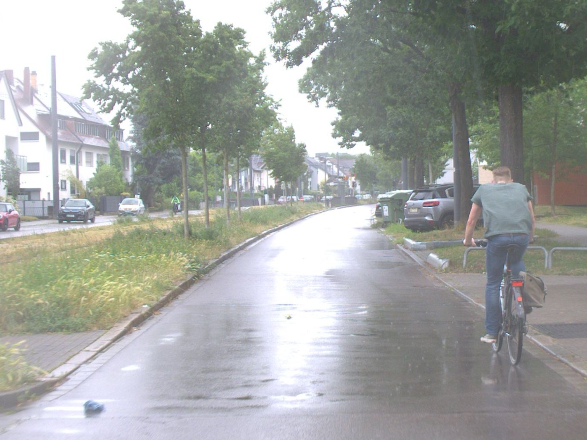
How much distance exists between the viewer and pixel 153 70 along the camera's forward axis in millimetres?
35931

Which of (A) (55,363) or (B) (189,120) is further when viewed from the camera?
(B) (189,120)

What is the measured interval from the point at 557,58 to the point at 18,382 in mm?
19005

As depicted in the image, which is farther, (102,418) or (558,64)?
(558,64)

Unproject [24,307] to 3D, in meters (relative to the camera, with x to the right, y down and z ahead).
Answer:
(-3.02, 0.98, 16.77)

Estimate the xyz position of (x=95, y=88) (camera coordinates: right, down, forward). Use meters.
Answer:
(-4.71, -3.09, 35.30)

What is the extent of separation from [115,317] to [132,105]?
19.6m

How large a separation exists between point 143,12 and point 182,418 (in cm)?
2527

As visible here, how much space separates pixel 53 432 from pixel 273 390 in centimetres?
218

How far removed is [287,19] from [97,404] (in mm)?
31614

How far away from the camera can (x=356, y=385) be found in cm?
1156

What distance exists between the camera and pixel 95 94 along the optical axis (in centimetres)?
3564

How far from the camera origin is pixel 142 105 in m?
36.2

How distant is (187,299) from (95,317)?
4.75 m

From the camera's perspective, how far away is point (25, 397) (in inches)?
422

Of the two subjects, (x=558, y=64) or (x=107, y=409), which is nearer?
(x=107, y=409)

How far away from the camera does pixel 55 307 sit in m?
16.7

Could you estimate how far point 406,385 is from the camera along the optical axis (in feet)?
39.1

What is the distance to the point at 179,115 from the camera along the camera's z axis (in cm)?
3554

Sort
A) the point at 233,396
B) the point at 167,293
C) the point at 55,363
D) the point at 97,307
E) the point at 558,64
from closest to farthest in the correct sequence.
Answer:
1. the point at 233,396
2. the point at 55,363
3. the point at 97,307
4. the point at 167,293
5. the point at 558,64

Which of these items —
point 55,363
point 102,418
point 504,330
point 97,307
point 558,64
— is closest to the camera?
point 102,418

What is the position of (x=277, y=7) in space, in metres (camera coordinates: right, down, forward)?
(-0.45, -5.82, 40.86)

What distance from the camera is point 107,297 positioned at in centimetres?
1735
